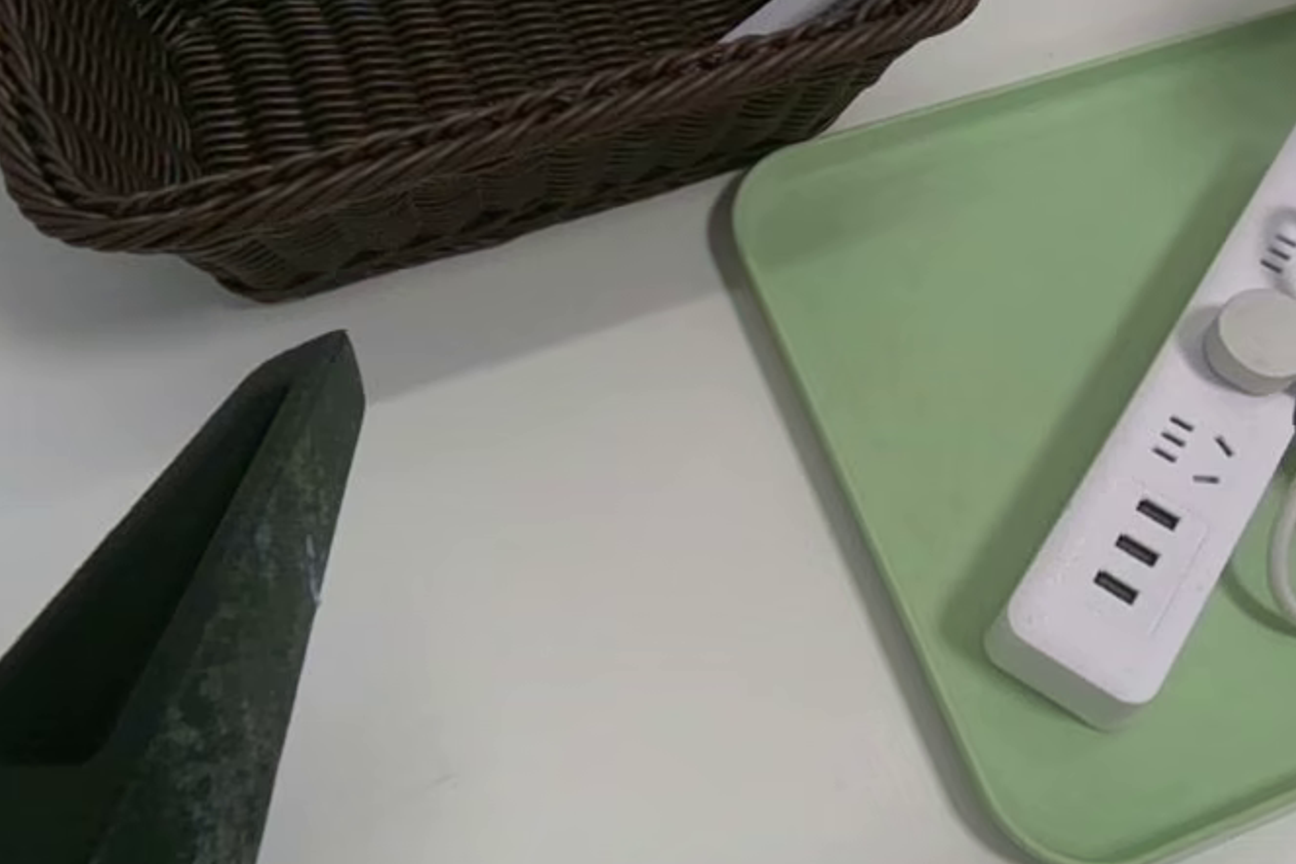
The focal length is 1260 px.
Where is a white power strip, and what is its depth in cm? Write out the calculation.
Pixel: (1123, 572)
Edge pixels: (1148, 375), (1283, 456)
Apparent span = √((1283 - 1148)² + (456 - 375)²) = 157 px
True span ≈ 4.8 cm
Distance = focal length · true span / apparent span = 1260 · 4.8 / 157 = 38.5 cm
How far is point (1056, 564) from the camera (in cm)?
36.9
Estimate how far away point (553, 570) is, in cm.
39.9
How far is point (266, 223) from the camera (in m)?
0.34
